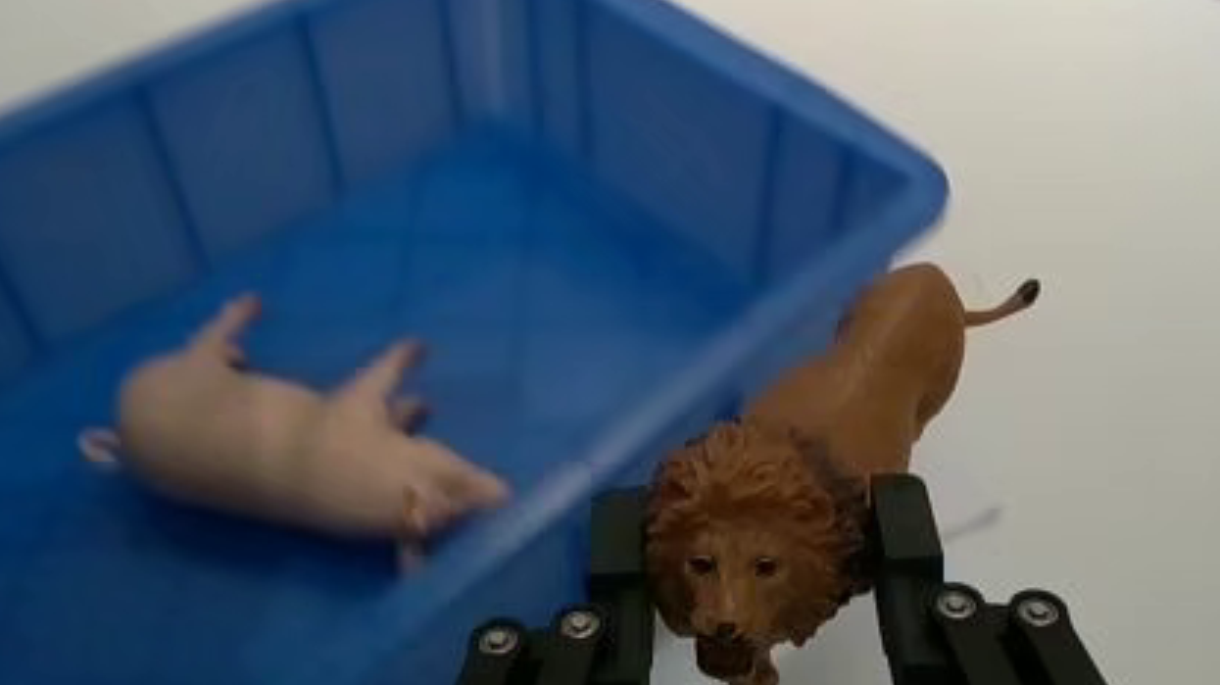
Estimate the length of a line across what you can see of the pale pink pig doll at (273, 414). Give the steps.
Physical size: about 9.2 cm
Edge pixels: (132, 373), (502, 481)
Size in pixels = sqrt((502 - 132)^2 + (481 - 373)^2) = 385 px
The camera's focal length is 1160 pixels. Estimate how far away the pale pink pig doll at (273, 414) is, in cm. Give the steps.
Distance = focal length * physical size / size in pixels = 1160 * 9.2 / 385 = 27.7 cm
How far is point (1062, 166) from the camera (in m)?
0.40
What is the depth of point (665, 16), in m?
0.32
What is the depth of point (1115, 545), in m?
0.29
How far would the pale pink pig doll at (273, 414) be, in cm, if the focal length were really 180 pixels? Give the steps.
Distance = focal length * physical size / size in pixels = 180 * 9.2 / 385 = 4.3 cm
